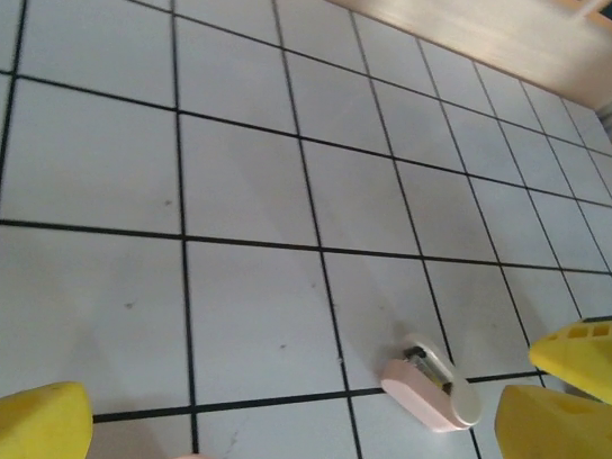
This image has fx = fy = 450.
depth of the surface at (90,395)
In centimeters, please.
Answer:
The surface at (90,395) sits about 20.6 centimeters away.
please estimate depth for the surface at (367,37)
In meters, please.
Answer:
About 0.491 meters.
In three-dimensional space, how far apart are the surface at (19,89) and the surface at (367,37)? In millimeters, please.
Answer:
Around 354 millimeters, point to point.
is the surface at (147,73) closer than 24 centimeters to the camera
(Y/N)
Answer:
N
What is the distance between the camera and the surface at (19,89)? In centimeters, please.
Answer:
Estimated at 26.0 centimeters.
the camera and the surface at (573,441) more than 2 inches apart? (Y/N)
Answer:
Y
